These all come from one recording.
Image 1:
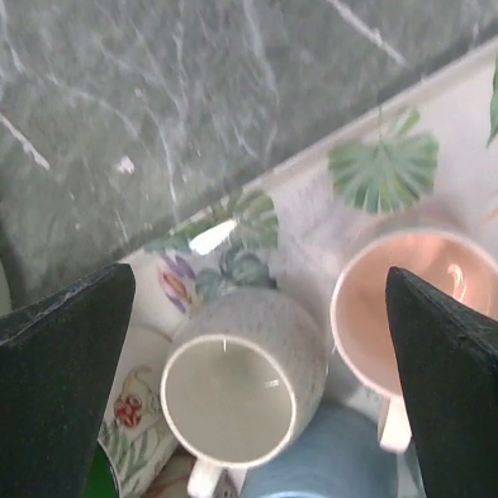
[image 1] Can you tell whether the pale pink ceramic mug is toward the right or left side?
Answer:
Right.
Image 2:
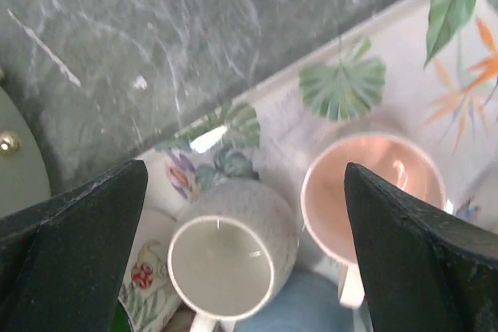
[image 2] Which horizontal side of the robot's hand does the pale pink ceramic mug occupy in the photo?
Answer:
Right.
